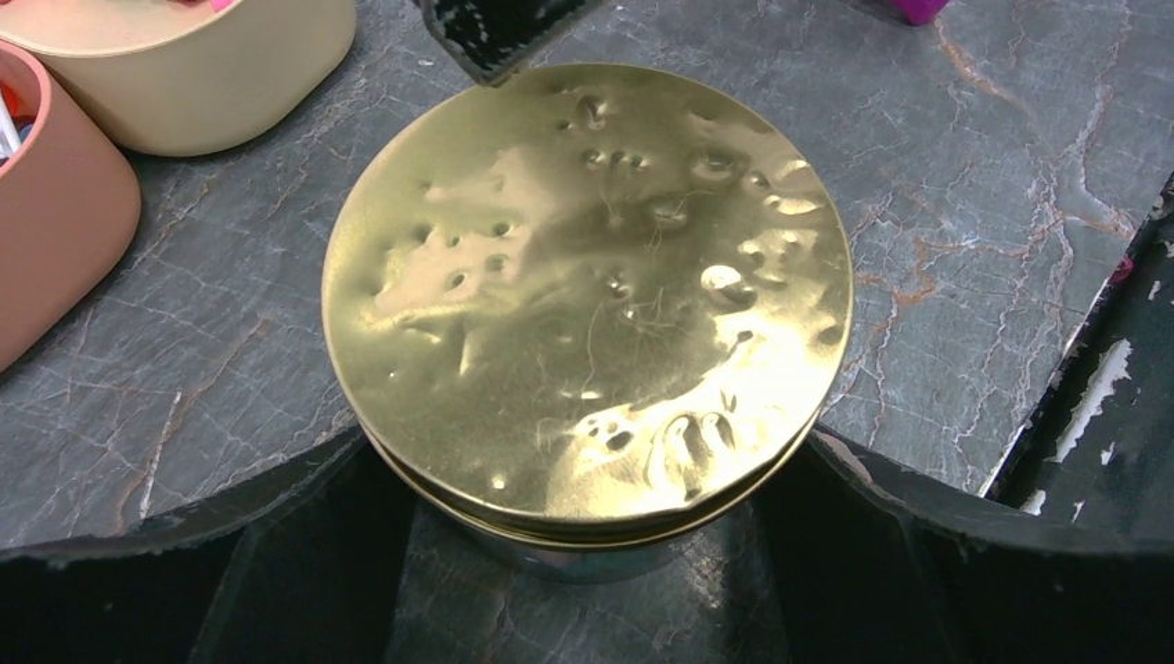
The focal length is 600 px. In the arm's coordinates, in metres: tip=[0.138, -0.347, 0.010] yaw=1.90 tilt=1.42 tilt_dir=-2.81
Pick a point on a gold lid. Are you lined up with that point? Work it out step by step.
Gold lid: at (589, 269)
Where the gripper would land, going straight down: (588, 408)
Error right in the image: about 0.001 m
Error up in the image: about -0.006 m (as if seen from straight overhead; perspective puts the point's pixel above the landing spot)
Image right, in the arm's axes = (cos(yaw), sin(yaw)) = (cos(1.90), sin(1.90)) = (-0.323, 0.946)
Image up, in the arm's axes = (-sin(yaw), cos(yaw)) = (-0.946, -0.323)
Move = error right * image right + error up * image up = 0.001 * (-0.323, 0.946) + (-0.006) * (-0.946, -0.323) = (0.005, 0.003) m
New position = tip + move = (0.138, -0.347) + (0.005, 0.003) = (0.143, -0.344) m
Distance to move = sqrt(0.005^2 + 0.003^2) = 0.006 m
Lined up (within 0.02 m)? 0.006 < 0.02, so yes
